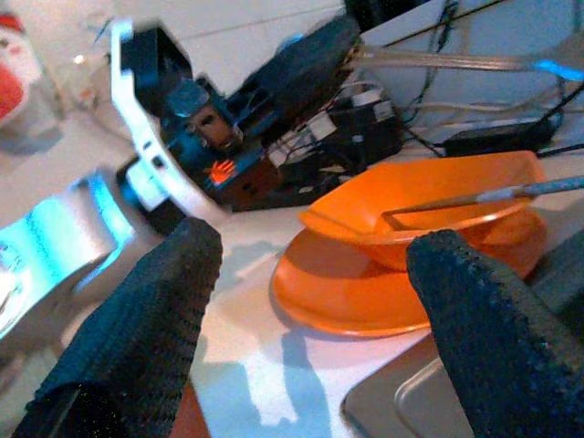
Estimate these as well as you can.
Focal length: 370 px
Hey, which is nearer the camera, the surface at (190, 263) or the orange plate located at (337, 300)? The surface at (190, 263), I think.
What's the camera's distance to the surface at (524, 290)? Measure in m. 0.07m from the camera.
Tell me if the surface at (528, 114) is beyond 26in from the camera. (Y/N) N.
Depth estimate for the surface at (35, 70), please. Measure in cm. I'd say 63cm.
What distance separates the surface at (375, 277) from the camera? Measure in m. Around 0.32m.
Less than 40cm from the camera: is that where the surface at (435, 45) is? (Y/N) N.
